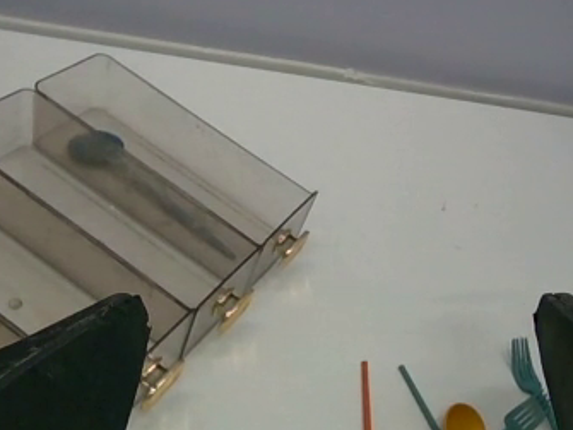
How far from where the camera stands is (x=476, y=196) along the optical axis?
71.1 centimetres

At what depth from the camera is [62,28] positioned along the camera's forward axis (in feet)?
2.323

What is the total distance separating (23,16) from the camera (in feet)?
2.322

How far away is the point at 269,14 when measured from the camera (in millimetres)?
746

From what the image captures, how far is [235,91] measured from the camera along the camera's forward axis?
712 mm

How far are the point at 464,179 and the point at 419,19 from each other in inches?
7.91

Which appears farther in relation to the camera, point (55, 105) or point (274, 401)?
point (55, 105)

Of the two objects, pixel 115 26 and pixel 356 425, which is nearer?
pixel 356 425

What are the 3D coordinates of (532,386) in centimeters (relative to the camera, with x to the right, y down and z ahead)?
(21.1, 14.7, 54.9)

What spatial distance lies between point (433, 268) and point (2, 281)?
1.176ft

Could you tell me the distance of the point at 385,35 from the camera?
789mm

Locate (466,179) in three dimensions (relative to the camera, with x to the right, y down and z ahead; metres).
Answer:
(0.199, -0.040, 0.725)

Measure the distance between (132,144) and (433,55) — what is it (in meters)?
0.404

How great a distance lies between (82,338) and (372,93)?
694 millimetres

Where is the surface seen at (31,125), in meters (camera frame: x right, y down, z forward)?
(-0.203, -0.071, 0.566)

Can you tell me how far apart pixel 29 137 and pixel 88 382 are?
1.604 feet

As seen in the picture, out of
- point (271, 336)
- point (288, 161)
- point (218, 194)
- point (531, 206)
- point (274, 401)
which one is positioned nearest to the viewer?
point (274, 401)

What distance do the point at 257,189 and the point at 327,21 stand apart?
28.2 centimetres

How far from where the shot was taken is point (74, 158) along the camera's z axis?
55.8 centimetres

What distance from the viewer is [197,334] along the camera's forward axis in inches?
18.83

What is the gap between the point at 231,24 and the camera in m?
0.750

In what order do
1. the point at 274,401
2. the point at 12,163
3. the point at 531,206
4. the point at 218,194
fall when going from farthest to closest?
the point at 531,206, the point at 218,194, the point at 12,163, the point at 274,401
